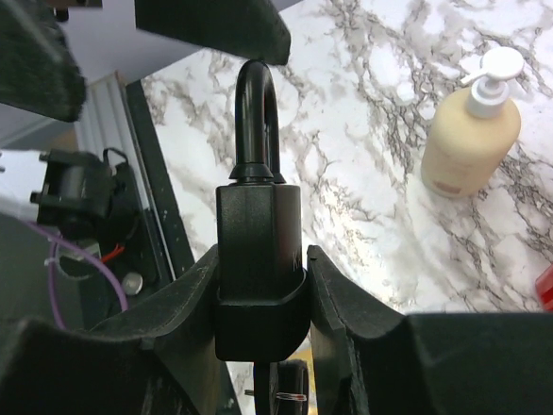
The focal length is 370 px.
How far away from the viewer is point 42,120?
644 millimetres

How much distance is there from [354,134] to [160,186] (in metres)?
0.284

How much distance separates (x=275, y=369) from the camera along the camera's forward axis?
0.371 feet

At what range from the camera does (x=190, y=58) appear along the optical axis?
61.9 cm

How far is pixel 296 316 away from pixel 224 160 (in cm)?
44.1

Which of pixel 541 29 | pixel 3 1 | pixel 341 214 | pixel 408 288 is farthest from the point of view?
pixel 541 29

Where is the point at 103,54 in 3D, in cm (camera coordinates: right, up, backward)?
(-28.6, 25.4, -61.1)

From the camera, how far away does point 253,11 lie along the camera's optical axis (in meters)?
0.136

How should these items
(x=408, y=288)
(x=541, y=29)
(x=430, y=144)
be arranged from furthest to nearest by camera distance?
(x=541, y=29), (x=408, y=288), (x=430, y=144)

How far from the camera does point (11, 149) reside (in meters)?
0.635

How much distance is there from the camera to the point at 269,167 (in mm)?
109

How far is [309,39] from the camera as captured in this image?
22.67 inches

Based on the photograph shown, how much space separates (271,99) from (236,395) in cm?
38.4

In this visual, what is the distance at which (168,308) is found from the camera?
0.086m

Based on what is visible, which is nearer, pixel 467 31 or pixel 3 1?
pixel 3 1

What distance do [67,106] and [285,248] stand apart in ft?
0.204

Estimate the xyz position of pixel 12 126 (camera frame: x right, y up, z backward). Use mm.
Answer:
(-465, 142, -653)

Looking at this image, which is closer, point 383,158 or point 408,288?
point 408,288

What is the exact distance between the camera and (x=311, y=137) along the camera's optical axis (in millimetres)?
509

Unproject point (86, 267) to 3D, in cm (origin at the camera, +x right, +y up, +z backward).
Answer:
(-26.1, -8.2, -51.1)

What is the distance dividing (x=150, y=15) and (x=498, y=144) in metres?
0.309

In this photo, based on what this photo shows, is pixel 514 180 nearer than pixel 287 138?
Yes

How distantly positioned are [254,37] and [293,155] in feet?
1.203
